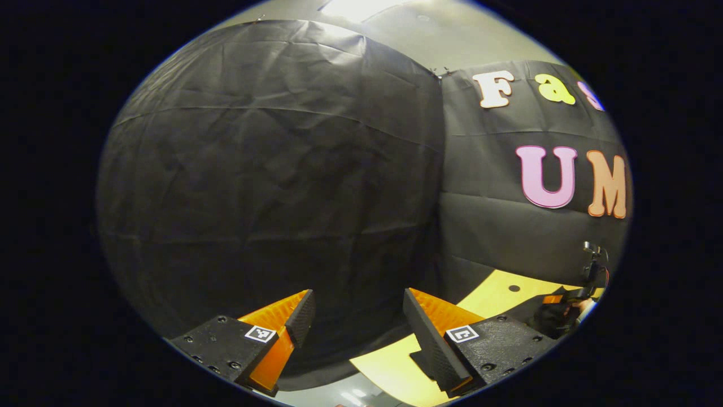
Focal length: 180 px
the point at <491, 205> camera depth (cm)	66.7
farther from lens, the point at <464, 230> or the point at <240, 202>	point at <464, 230>
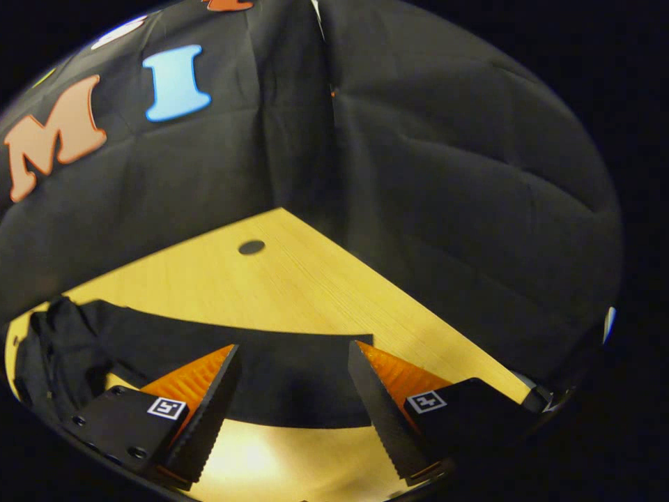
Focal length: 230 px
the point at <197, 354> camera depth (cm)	25.5
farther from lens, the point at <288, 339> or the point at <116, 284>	point at <116, 284>
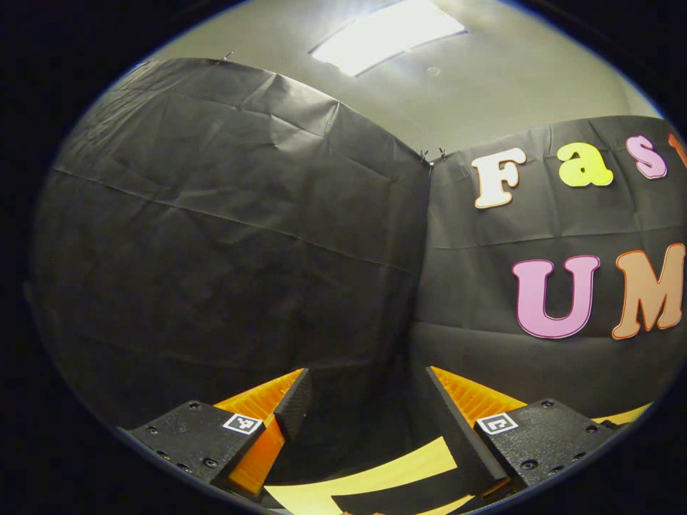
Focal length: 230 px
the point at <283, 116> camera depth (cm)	60.7
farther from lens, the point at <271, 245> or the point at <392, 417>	point at <392, 417>
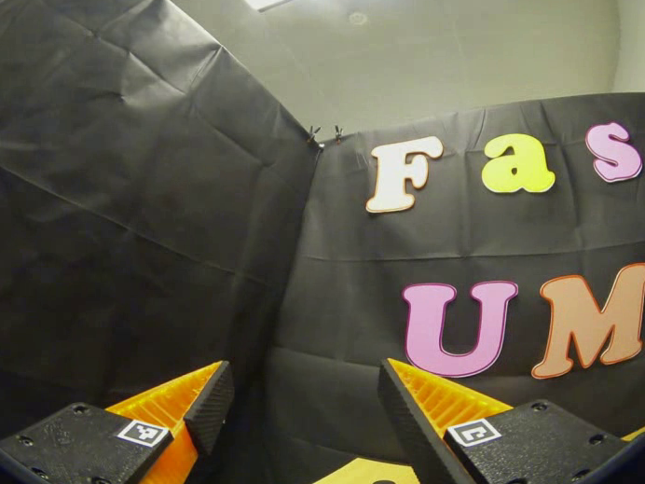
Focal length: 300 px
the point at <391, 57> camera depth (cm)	176.4
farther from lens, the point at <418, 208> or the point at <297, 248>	point at <297, 248>
